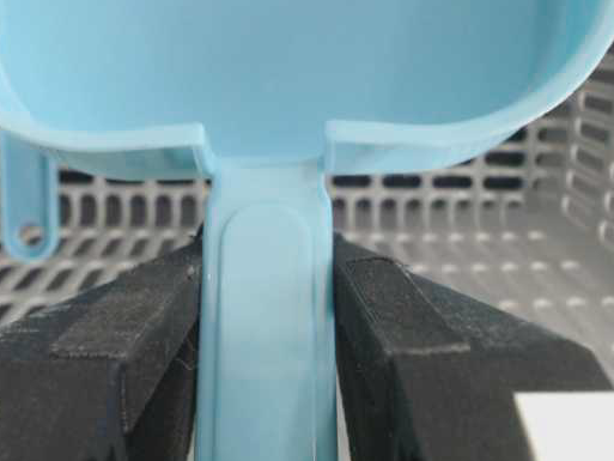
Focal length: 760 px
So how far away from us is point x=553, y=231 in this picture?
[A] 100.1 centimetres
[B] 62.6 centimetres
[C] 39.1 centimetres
C

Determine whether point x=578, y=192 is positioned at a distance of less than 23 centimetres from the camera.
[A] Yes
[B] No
B

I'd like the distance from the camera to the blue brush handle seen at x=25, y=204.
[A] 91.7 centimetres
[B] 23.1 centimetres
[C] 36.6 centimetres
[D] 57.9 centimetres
C

